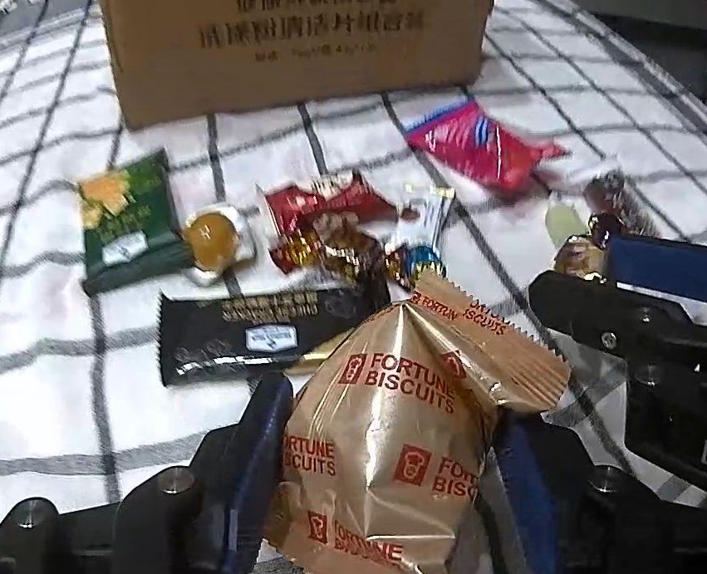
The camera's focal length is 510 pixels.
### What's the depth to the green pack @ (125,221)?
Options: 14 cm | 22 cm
22 cm

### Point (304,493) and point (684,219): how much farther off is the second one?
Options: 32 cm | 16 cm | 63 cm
16 cm

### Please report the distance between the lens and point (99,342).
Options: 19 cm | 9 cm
19 cm

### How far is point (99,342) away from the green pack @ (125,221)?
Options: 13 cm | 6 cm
6 cm

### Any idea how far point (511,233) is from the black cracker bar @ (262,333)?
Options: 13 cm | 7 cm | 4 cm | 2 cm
13 cm

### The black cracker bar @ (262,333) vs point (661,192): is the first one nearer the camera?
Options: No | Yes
Yes

